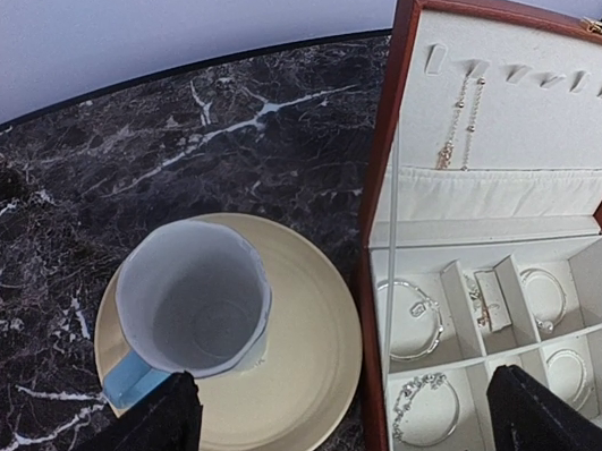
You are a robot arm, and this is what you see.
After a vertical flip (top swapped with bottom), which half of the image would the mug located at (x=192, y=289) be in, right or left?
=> left
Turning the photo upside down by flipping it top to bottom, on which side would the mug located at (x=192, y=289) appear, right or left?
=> left
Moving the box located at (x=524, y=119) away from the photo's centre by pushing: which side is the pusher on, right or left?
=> left
